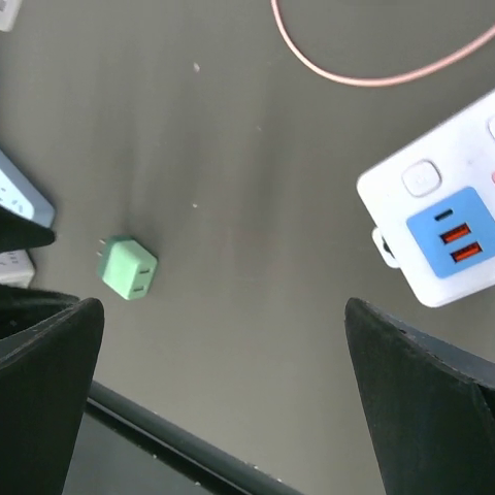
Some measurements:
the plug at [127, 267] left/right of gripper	left
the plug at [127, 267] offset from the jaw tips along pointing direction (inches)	5.0
